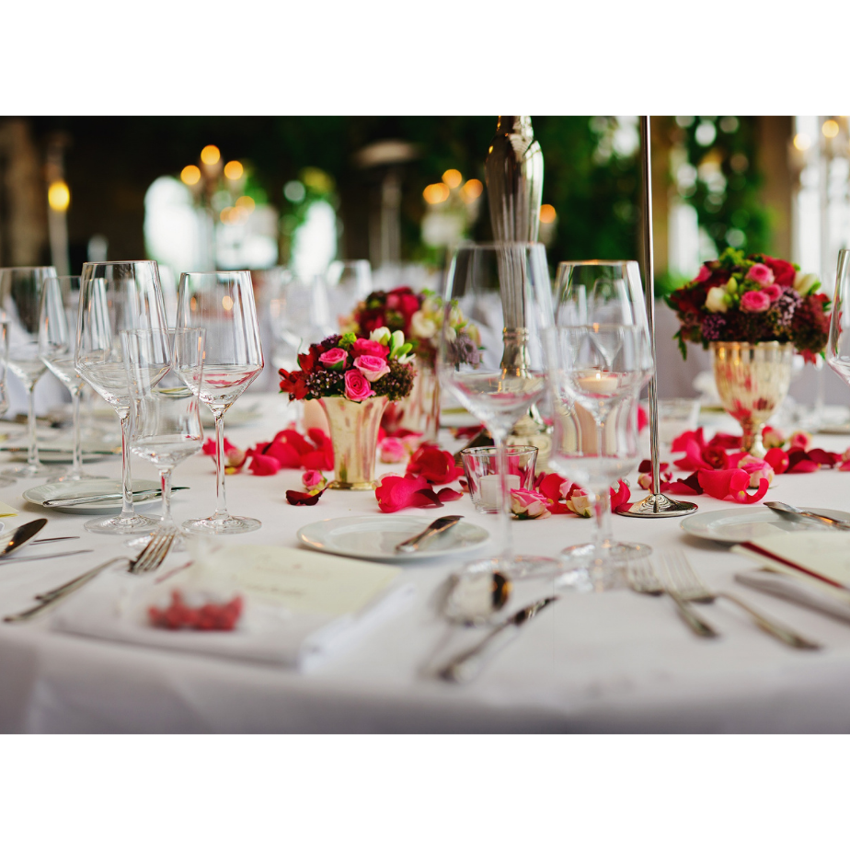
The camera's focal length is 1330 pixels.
Of the small white plate near (388, 538) and the white napkin near (243, 643), which has the smaller depth? Answer: the white napkin
Of the tall wine glass near (498, 353) and the spot at pixel (394, 700), which has the smaller depth? Answer: the spot at pixel (394, 700)
Of the spot at pixel (358, 356) and the spot at pixel (271, 648), which has the smaller depth? Answer: the spot at pixel (271, 648)
I want to know how far the white napkin near (243, 643) is from the small white plate near (388, 538). Answer: approximately 0.235 meters
dist the tall wine glass near (498, 353) to the spot at pixel (358, 356)? Answer: approximately 0.281 meters
The spot at pixel (271, 648) from the spot at pixel (394, 700), distance? Answer: approximately 0.084 meters
What depth does the camera see the spot at pixel (745, 365) at? Answer: approximately 1.404 meters
